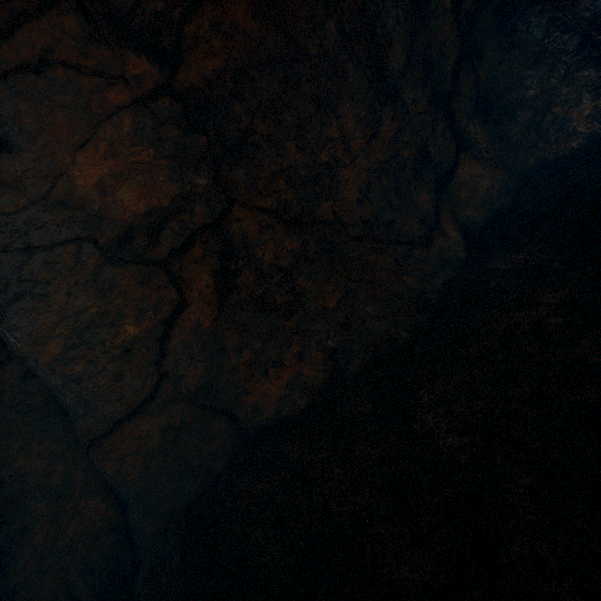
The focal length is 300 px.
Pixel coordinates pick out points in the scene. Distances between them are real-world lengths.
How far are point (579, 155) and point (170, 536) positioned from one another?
7.27 meters

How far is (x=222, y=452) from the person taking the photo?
3160 mm

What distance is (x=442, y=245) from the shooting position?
14.9ft

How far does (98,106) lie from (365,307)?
3.62 m

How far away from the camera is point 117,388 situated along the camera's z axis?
3.33m

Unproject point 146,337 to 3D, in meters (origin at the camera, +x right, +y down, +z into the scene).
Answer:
(-1.73, 0.42, 3.39)

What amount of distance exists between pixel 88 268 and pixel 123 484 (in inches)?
90.7

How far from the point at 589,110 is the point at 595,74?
0.49m

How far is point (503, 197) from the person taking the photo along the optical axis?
16.5 feet

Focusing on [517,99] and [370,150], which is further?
[517,99]

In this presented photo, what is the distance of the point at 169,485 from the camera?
300 centimetres

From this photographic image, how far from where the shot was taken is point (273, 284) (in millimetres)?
3900

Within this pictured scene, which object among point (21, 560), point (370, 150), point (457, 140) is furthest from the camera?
point (457, 140)

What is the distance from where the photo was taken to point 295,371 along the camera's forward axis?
371cm

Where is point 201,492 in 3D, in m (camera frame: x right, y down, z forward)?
(-0.97, 1.88, 2.94)

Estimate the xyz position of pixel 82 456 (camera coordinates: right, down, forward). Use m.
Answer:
(-2.32, 1.66, 3.19)

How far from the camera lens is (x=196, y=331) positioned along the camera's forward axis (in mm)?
3643

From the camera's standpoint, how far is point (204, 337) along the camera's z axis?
3664 mm

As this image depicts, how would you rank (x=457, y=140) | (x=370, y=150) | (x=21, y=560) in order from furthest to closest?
(x=457, y=140) → (x=370, y=150) → (x=21, y=560)

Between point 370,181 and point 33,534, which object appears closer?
point 33,534

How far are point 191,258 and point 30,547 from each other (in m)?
3.27

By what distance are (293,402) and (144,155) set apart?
3415 millimetres

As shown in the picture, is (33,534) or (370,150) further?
(370,150)
